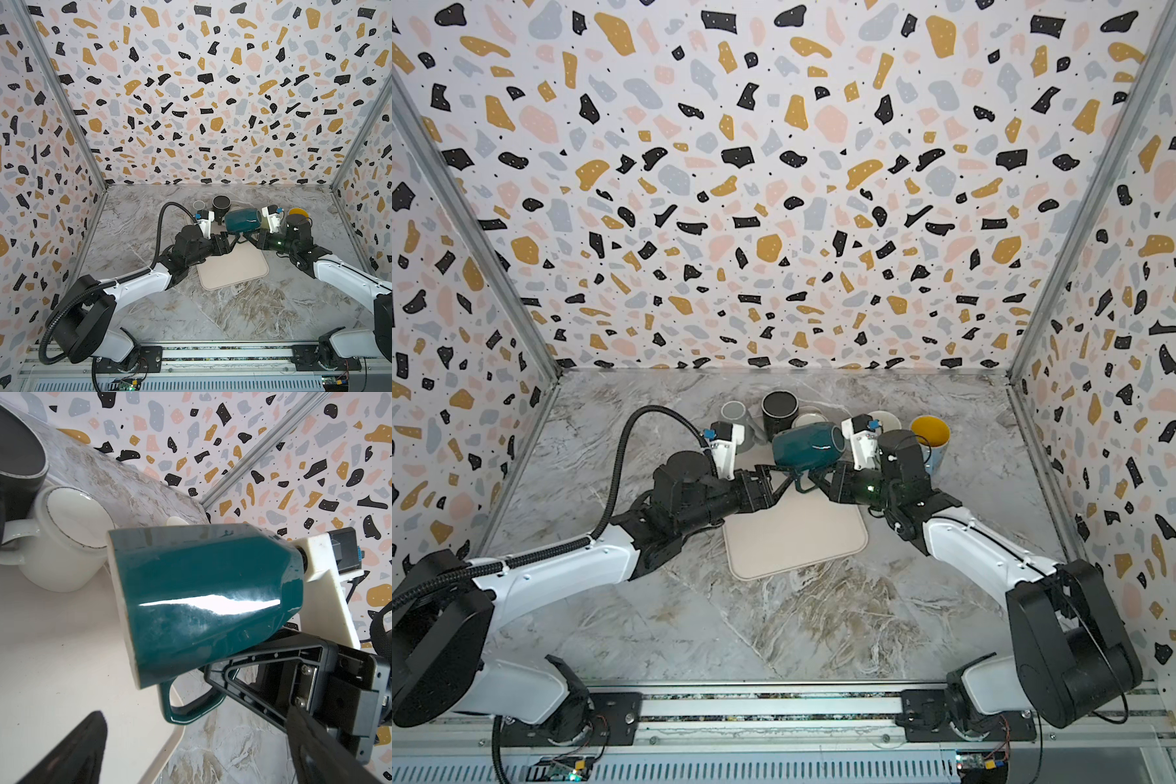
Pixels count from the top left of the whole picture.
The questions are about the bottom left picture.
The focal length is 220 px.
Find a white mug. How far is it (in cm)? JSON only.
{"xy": [65, 554], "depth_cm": 20.5}
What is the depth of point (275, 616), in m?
0.12
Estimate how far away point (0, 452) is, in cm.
17.1
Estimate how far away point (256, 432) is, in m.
0.59
